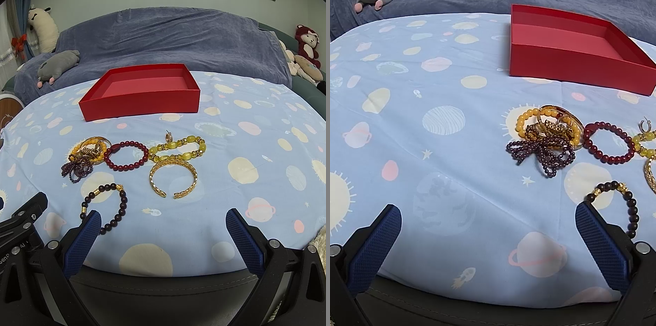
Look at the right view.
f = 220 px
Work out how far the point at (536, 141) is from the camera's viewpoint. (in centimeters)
19.9 cm.
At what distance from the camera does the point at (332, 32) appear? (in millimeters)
770 mm.
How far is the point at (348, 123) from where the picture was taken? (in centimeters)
21.3 cm.
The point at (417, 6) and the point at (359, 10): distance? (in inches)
14.0 in.
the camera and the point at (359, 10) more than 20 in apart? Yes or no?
Yes.
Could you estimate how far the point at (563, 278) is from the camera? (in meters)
0.132 m.
